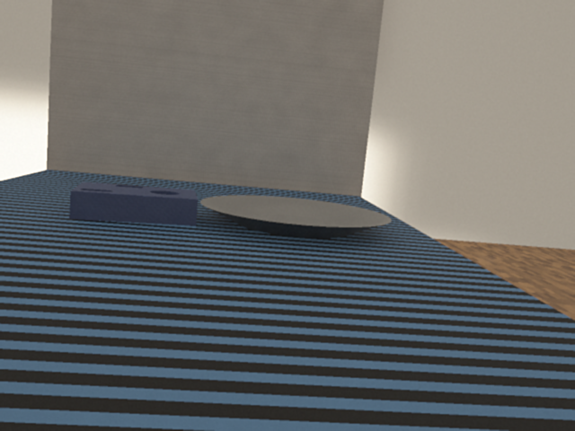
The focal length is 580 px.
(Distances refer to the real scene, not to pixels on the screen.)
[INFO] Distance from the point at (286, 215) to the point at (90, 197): 285 mm
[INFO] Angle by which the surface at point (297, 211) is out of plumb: 73°
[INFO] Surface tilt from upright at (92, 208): 0°
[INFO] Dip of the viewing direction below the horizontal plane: 8°
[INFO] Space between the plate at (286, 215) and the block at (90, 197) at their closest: 6 mm
